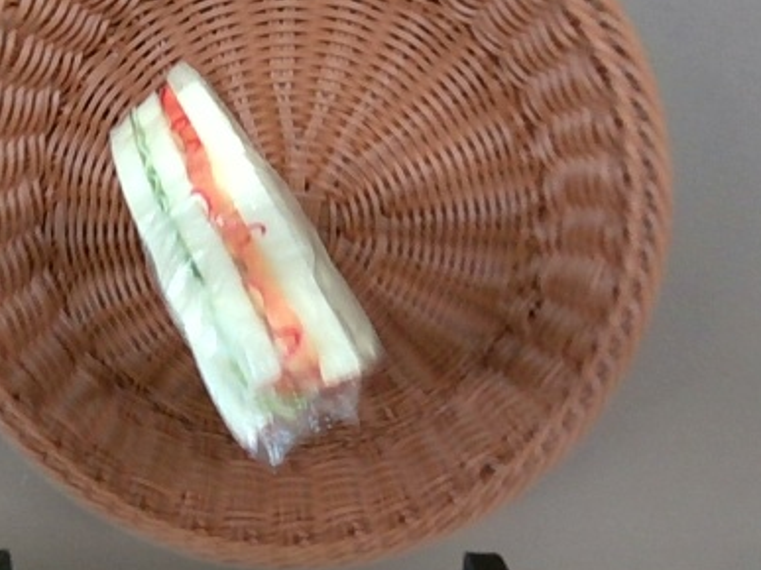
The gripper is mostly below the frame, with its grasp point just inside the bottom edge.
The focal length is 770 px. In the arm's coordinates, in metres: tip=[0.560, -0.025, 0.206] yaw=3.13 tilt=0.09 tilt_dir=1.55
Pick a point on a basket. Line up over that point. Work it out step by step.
Basket: at (59, 427)
Where the gripper would land: (260, 422)
Error right in the image ≈ -0.093 m
Error up in the image ≈ -0.037 m
Image right, in the arm's axes = (cos(yaw), sin(yaw)) = (cos(3.13), sin(3.13)) = (-1.000, 0.012)
Image up, in the arm's axes = (-sin(yaw), cos(yaw)) = (-0.012, -1.000)
Move = error right * image right + error up * image up = -0.093 * (-1.000, 0.012) + (-0.037) * (-0.012, -1.000) = (0.093, 0.036) m
New position = tip + move = (0.560, -0.025) + (0.093, 0.036) = (0.653, 0.011) m
Length of the move = sqrt(0.093^2 + 0.036^2) = 0.100 m
Already lined up (within 0.02 m)? 0.100 >= 0.02, so no
